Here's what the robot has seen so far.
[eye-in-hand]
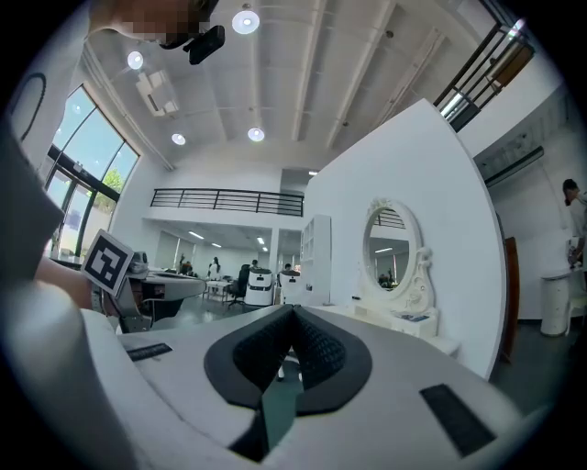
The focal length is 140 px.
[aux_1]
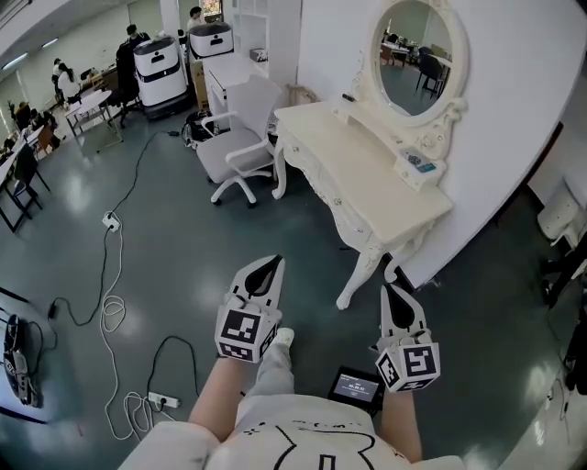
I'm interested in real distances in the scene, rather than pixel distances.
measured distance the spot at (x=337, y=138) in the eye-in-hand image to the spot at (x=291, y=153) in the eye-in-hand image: 2.0 m
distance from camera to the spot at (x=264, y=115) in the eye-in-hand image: 4.0 m
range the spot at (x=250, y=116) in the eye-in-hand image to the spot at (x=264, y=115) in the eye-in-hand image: 0.5 m
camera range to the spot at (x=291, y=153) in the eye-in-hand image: 5.2 m
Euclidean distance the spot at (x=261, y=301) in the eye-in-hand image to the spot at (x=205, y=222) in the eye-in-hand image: 3.2 m
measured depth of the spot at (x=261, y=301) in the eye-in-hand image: 2.9 m
